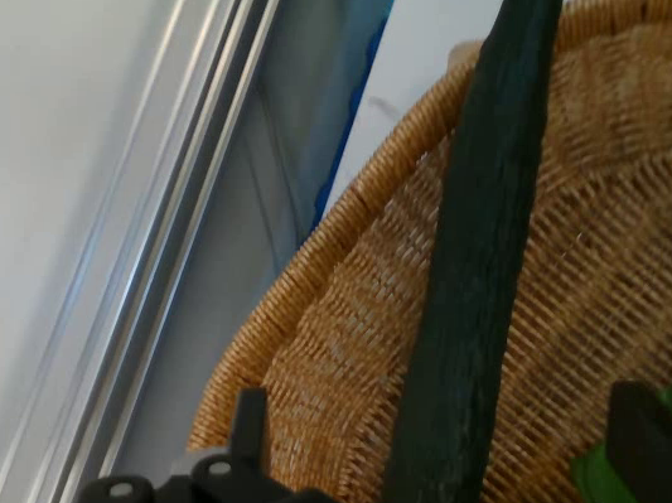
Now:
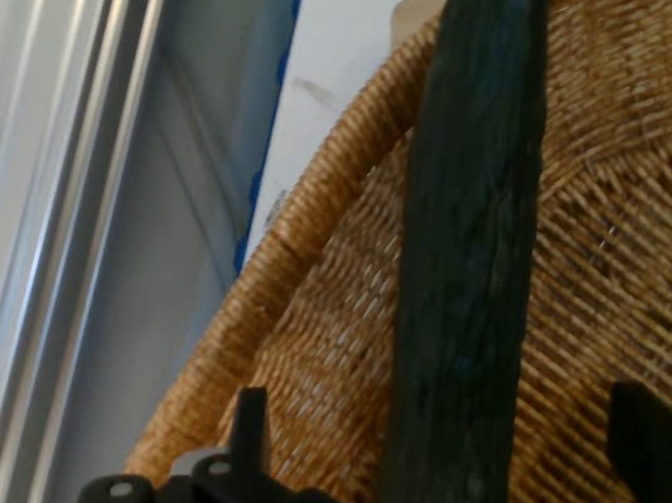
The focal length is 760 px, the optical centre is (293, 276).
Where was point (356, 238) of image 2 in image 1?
[408, 204]
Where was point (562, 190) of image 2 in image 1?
[563, 186]
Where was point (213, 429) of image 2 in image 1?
[296, 328]
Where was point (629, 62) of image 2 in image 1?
[617, 97]
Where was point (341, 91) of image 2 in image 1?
[402, 107]
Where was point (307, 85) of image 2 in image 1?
[379, 102]
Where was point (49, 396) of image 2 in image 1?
[148, 336]
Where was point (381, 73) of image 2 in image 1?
[439, 88]
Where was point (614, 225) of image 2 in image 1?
[598, 212]
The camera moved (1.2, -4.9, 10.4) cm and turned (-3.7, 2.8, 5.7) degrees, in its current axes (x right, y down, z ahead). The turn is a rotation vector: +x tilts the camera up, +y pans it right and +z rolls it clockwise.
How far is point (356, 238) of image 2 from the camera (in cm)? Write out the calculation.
Same point in image 1: (408, 204)
Lens distortion: small
With the camera's turn undone = (408, 204) rotated by (3.7, -2.8, -5.7) degrees = (361, 145)
Disparity in y = 145 - 238 = -93 px
Pixels from centre = 145 - 276 = -131 px
Depth = (focal length * move down - pixels from centre * move ahead) / disparity = (760 * (-4.9) - (-131) * 10.4) / (-93) = (-3724 - (-1362.4)) / (-93) = -2361.6 / (-93) = 25.4 cm
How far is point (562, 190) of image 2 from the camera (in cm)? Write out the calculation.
Same point in image 1: (563, 186)
Lens distortion: small
With the camera's turn undone = (563, 186) rotated by (3.7, -2.8, -5.7) degrees = (512, 113)
Disparity in y = 113 - 190 = -77 px
Pixels from centre = 113 - 276 = -163 px
Depth = (focal length * move down - pixels from centre * move ahead) / disparity = (760 * (-4.9) - (-163) * 10.4) / (-77) = (-3724 - (-1695.2)) / (-77) = -2028.8 / (-77) = 26.3 cm
